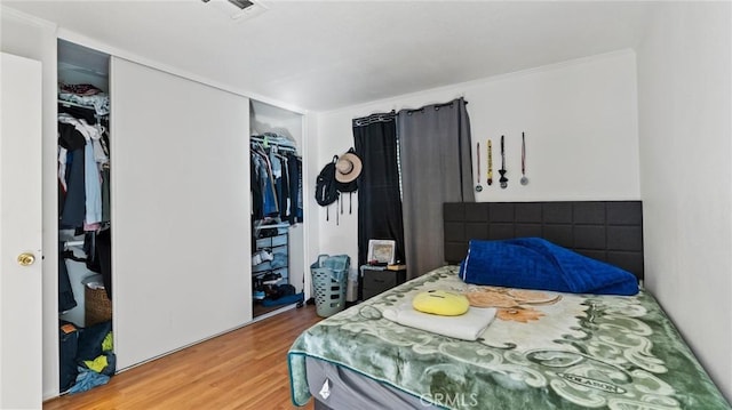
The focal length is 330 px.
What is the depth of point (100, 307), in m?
2.67
